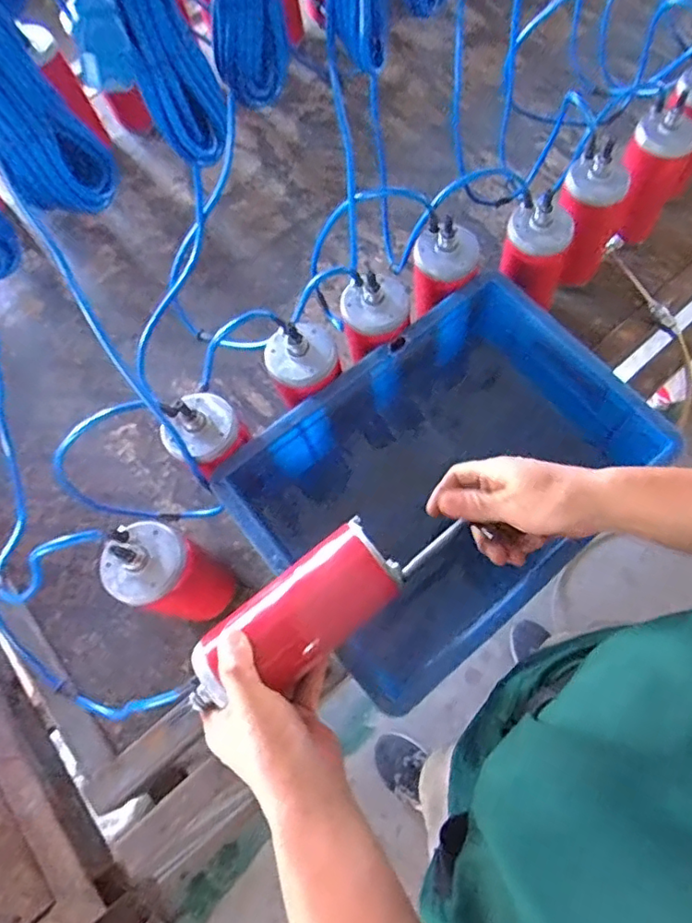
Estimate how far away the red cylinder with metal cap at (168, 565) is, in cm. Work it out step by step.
Edges: (101, 551), (238, 592)
Physical size ≈ 15.0 cm
Size in pixels = √((238 − 101)² + (592 − 551)²) = 143 px
Focal length ≈ 570 px
Depth = focal length × physical size ÷ size in pixels = 570 × 15.0 ÷ 143 = 59.8 cm
